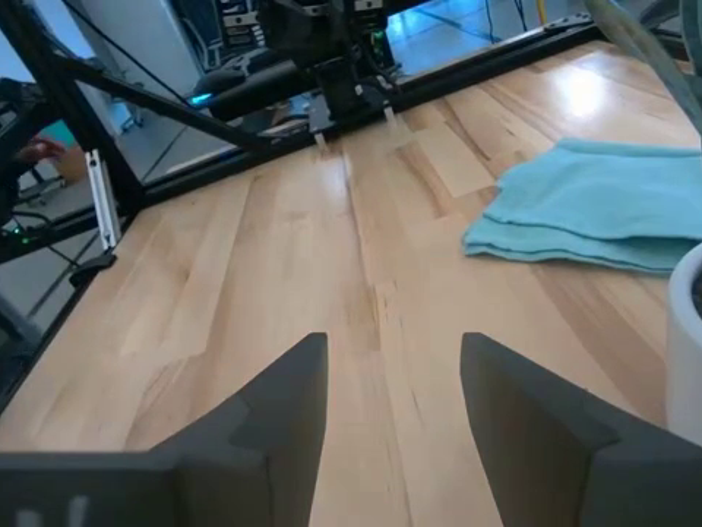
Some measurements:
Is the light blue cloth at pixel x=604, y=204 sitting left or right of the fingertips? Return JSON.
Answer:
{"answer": "right"}
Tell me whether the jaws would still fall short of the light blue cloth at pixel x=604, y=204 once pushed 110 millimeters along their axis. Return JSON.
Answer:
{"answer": true}
